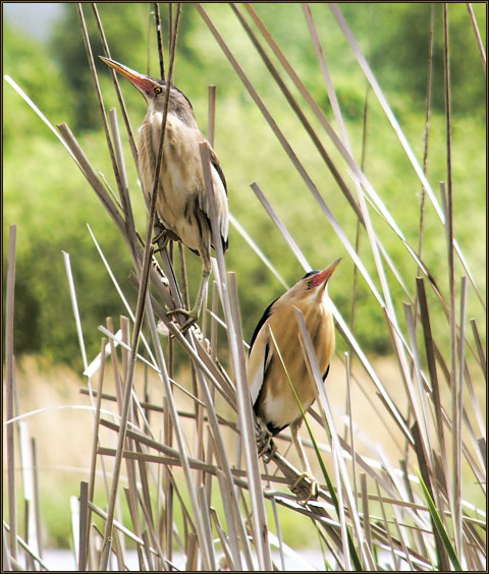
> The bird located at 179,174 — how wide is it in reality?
8.6cm
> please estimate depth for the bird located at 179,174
120.8cm
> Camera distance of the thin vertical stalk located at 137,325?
98.1cm
